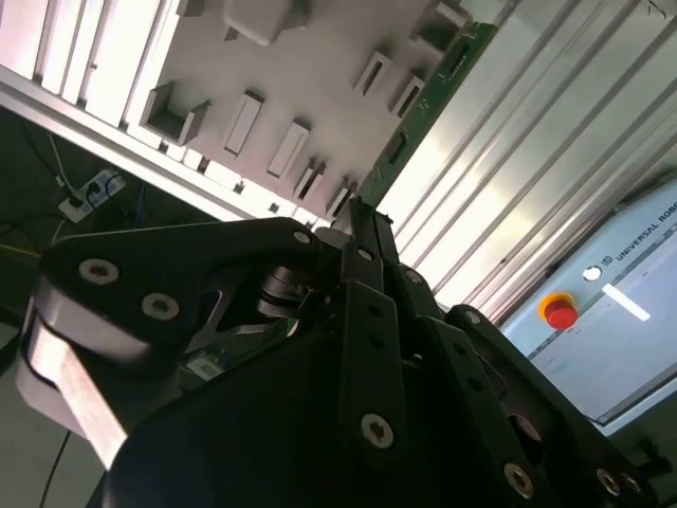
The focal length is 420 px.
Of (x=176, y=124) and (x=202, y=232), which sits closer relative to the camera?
(x=202, y=232)

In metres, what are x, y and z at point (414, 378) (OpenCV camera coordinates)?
(0.017, 0.028, 0.093)

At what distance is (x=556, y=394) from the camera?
10.5 cm

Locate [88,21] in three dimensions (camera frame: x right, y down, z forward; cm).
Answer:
(-20.8, -19.1, 34.6)

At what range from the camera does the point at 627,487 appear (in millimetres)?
83

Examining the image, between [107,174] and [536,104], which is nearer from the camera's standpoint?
[536,104]

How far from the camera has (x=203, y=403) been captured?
6.4cm

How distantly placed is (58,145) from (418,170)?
126.3 centimetres

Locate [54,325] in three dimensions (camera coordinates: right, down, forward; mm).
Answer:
(-48, 13, 71)

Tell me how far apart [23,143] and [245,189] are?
1.21 metres

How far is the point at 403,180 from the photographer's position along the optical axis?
40.6 cm

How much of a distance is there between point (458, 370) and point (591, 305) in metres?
0.42

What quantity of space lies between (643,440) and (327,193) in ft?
7.31

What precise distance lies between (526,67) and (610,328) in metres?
0.29

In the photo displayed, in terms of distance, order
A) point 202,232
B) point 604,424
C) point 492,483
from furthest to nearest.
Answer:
point 604,424
point 202,232
point 492,483

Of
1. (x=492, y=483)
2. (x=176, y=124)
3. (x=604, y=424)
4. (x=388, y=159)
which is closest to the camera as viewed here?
(x=492, y=483)

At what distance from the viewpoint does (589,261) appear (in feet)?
1.33

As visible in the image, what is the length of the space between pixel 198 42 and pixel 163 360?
0.34 m

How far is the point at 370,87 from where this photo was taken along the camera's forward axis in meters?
0.34

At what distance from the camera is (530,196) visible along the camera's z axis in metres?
0.41

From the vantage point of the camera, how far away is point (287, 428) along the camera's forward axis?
0.07 m

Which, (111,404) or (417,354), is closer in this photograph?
(111,404)

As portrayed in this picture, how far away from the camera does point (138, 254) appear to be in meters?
0.08
